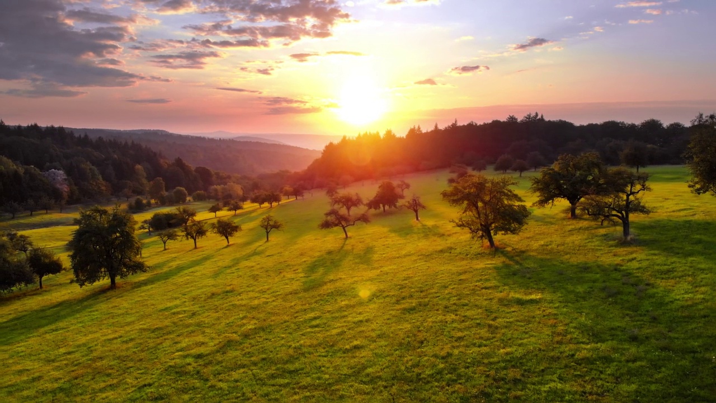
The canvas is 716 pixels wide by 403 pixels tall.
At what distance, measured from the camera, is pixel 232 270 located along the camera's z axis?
46344 mm

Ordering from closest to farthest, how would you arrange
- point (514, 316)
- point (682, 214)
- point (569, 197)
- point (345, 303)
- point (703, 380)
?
point (703, 380)
point (514, 316)
point (345, 303)
point (682, 214)
point (569, 197)

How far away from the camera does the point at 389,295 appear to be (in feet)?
99.6

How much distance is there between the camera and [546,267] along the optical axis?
30906 mm

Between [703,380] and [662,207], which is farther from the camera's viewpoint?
[662,207]

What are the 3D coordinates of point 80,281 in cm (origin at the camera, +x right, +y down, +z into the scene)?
(-3467, 1004, 4069)

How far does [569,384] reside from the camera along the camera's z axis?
16.5 m

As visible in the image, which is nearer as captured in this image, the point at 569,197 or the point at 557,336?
the point at 557,336

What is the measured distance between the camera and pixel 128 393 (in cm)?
2014

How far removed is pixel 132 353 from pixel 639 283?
39266mm

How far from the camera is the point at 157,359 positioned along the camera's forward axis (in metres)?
23.9

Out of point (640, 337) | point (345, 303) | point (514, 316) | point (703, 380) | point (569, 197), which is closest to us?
point (703, 380)

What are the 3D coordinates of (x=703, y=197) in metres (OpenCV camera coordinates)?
(49.55, -0.60, 46.59)

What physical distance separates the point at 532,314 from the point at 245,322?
75.6 feet

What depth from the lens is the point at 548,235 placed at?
134 feet

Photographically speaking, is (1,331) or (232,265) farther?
(232,265)

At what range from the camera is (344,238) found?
198 ft

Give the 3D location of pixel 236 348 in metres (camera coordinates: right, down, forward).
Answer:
(-9.04, 10.91, 24.17)

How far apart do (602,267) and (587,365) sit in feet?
47.3

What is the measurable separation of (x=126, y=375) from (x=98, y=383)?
1.59m

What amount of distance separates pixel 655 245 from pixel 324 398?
3377 centimetres

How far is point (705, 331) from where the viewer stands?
60.7 feet

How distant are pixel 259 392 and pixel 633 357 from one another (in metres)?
20.8
